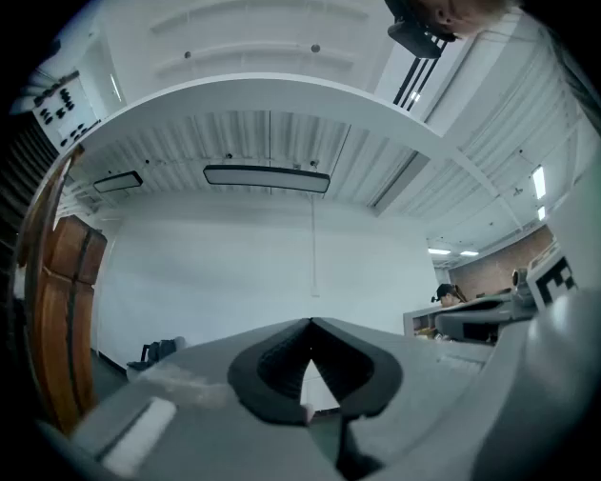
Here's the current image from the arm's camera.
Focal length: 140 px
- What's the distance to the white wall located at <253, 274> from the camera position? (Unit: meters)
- 1.42 meters
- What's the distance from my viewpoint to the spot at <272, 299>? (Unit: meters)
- 1.33 meters
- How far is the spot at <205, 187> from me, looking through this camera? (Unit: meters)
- 1.75 meters
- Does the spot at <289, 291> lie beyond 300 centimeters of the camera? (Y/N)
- N
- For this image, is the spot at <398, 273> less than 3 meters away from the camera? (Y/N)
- Y
